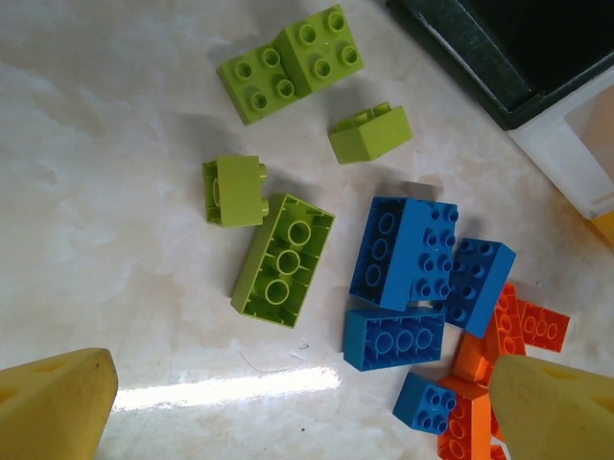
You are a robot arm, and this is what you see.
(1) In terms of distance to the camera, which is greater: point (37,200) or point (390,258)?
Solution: Point (390,258).
